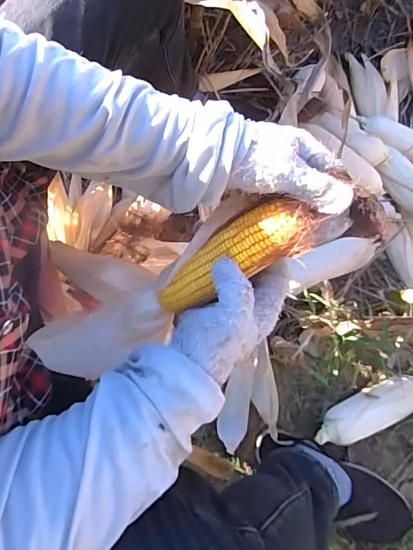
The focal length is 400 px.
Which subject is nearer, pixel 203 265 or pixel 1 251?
pixel 1 251

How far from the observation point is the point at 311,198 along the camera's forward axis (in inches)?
13.37

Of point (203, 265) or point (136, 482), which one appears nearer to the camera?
point (136, 482)

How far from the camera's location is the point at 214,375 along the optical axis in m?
0.385

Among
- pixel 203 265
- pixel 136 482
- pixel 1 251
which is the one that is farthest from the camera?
pixel 203 265

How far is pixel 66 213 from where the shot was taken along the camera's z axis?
673 millimetres

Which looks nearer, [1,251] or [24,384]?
[1,251]

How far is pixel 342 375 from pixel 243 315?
1.837 ft

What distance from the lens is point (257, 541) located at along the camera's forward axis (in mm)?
430

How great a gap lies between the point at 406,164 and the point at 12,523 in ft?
2.809

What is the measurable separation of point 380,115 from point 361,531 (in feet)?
2.421

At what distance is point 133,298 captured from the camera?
1.478 ft

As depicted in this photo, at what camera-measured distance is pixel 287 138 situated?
0.334 m

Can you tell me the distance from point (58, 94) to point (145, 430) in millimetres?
281

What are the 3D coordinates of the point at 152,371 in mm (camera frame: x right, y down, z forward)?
(-52, 74, 383)

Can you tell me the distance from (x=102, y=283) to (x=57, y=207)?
0.267 m

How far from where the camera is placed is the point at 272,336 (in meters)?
0.817

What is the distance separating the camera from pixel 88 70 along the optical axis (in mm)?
295

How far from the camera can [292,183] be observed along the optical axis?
332 millimetres

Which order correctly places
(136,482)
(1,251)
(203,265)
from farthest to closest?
(203,265) > (136,482) > (1,251)

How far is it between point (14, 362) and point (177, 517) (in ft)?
0.616

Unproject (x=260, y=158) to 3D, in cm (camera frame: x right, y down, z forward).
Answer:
(4.2, -10.2, 32.5)

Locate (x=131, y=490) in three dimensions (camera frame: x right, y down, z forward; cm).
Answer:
(-6.2, 15.2, 35.6)
